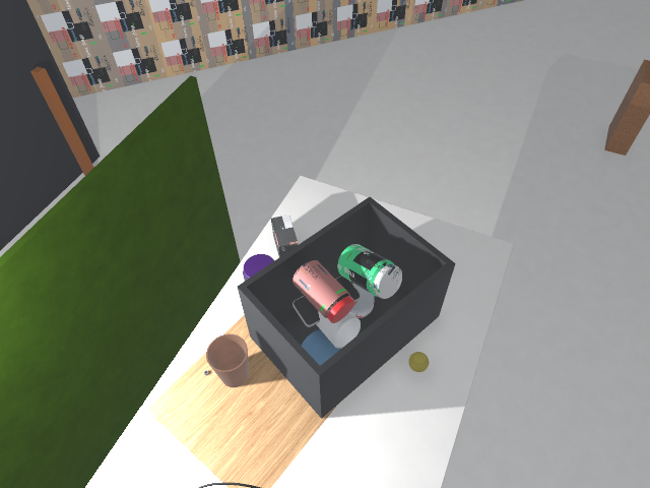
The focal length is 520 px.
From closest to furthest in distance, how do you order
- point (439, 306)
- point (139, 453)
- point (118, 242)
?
point (139, 453) → point (439, 306) → point (118, 242)

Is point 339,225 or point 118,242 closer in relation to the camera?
point 339,225

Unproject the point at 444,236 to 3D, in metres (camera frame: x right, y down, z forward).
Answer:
(0.328, -0.021, 1.421)

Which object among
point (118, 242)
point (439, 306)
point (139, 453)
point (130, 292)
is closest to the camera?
point (139, 453)

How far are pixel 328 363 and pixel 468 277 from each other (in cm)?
54.4

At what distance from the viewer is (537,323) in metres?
2.312

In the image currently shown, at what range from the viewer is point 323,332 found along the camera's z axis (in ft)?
3.717

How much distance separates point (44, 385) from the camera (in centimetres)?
130.6

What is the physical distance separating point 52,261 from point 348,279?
2.247ft

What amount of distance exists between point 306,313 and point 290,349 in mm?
147

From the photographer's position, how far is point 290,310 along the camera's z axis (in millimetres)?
1265

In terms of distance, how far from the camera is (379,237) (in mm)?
1255

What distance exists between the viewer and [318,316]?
1.131m

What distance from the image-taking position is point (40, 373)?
50.30 inches

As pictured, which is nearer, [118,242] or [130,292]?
[118,242]

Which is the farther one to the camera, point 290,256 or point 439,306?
point 439,306

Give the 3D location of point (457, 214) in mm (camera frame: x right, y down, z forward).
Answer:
(697, -158, 2720)

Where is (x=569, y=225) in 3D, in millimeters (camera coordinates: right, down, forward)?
(1257, -97, 2663)

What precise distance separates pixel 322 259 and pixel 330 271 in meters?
0.078

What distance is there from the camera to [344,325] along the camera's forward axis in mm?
1162

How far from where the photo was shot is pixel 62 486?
1519mm

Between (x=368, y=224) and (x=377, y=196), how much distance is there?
1565 millimetres

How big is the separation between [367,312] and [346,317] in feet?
0.526
